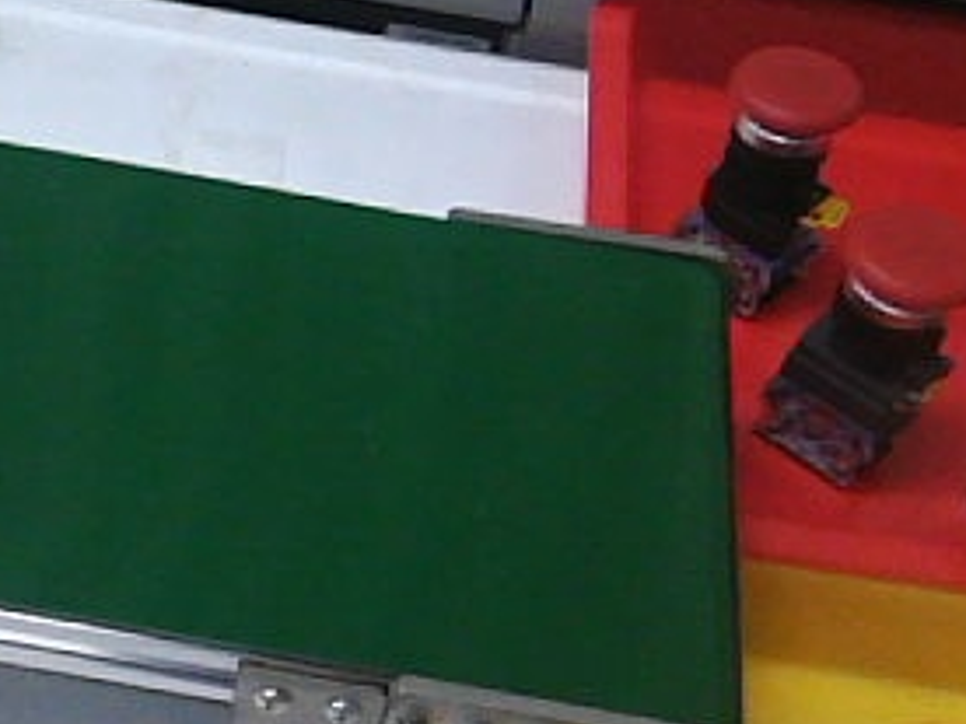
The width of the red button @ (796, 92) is 3.7 centimetres.
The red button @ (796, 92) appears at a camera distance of 49.7 centimetres.
